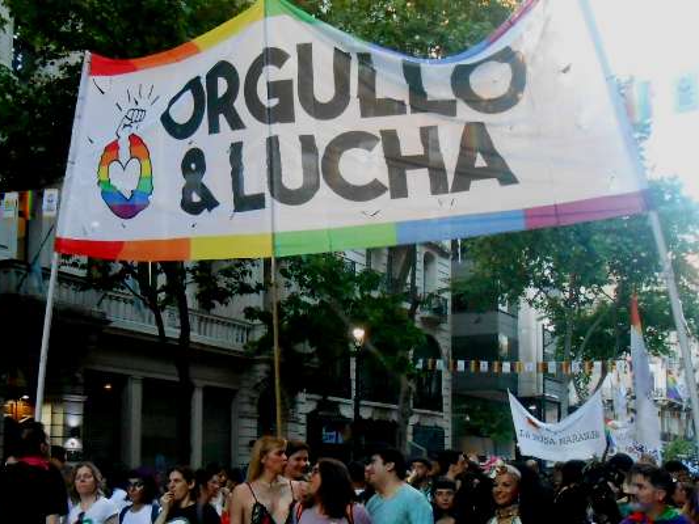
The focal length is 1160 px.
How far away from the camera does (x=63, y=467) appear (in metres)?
13.0

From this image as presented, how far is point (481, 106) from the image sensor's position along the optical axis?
29.5ft

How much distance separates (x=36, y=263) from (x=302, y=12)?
1618 cm

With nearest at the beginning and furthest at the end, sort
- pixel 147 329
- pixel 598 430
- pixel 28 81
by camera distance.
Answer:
pixel 598 430 → pixel 28 81 → pixel 147 329

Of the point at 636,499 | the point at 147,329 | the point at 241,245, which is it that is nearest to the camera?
the point at 636,499

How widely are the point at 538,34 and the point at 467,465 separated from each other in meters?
5.05

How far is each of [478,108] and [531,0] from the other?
2.99ft

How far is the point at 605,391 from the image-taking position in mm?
67221

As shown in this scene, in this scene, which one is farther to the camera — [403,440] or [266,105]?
[403,440]

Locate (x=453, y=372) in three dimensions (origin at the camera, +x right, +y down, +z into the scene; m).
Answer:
(4.41, 4.71, 49.11)

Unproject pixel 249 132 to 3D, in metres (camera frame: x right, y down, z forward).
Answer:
(-0.84, -1.08, 9.74)

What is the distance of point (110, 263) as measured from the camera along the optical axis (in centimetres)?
2511

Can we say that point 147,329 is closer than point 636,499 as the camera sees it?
No

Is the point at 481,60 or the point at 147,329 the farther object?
the point at 147,329

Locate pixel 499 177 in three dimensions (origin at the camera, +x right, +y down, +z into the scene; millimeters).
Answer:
(1142, -646, 8807)

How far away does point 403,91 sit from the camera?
9327 millimetres

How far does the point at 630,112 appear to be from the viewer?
452 inches

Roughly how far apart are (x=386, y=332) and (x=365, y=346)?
3.50 ft

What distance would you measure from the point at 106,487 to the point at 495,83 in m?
7.99

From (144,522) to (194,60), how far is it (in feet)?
13.2

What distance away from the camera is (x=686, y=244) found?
3720 cm

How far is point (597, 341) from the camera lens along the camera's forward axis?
150 ft

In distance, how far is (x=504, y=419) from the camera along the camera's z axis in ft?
154
